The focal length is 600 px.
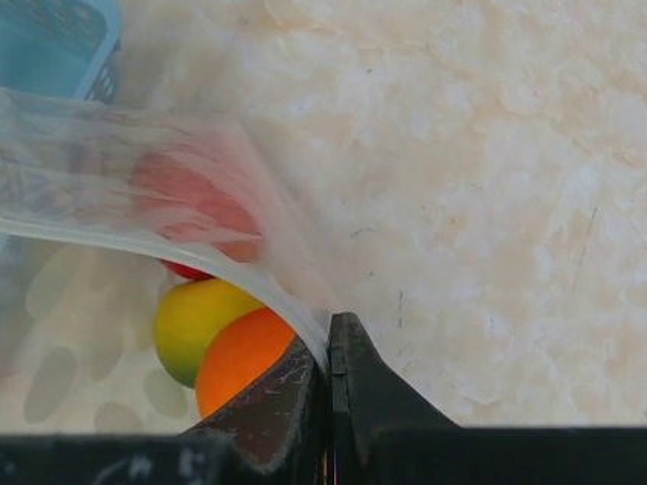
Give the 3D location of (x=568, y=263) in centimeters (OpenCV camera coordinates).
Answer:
(17.3, 1.5, 41.5)

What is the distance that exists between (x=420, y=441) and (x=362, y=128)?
0.368 meters

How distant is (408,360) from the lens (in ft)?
1.259

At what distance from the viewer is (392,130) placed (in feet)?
1.297

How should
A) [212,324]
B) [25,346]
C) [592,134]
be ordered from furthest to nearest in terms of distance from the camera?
1. [592,134]
2. [25,346]
3. [212,324]

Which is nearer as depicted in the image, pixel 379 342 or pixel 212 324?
pixel 212 324

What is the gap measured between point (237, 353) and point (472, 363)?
0.840 ft

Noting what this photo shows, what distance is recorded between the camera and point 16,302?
1.103ft

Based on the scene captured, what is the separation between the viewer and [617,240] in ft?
1.397

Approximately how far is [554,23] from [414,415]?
0.425 m

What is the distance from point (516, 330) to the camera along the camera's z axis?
0.402 m

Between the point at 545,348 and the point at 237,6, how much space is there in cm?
30.6

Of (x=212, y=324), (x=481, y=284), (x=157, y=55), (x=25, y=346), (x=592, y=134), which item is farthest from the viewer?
(x=592, y=134)

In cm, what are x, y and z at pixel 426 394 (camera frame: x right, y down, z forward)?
(6.7, 9.8, 38.4)

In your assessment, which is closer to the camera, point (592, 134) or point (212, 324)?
point (212, 324)

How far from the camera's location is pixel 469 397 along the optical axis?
0.390 metres

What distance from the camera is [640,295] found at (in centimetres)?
42.6

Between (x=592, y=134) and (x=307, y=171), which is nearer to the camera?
(x=307, y=171)

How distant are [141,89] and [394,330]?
0.708 ft

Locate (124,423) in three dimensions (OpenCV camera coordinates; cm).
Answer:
(-11.3, 10.3, 34.4)

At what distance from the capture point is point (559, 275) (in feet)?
1.355

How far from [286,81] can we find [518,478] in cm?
37.1

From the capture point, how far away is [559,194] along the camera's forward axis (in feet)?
1.373
